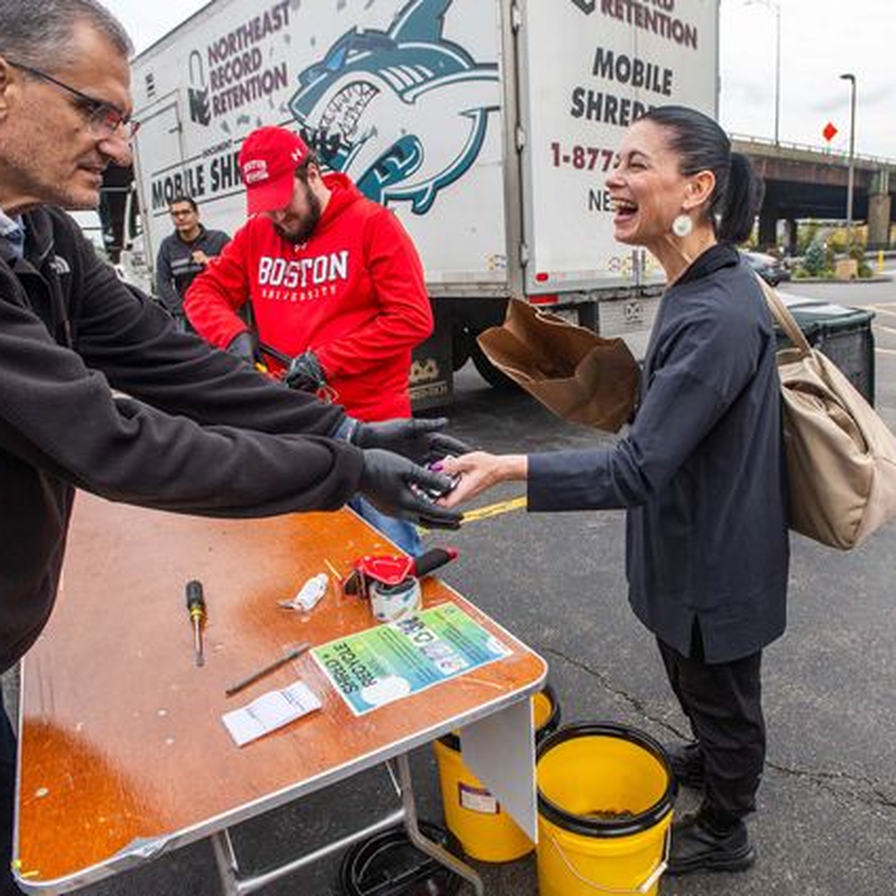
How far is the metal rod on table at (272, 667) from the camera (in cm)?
160.5
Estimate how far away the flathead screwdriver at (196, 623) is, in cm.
185.7
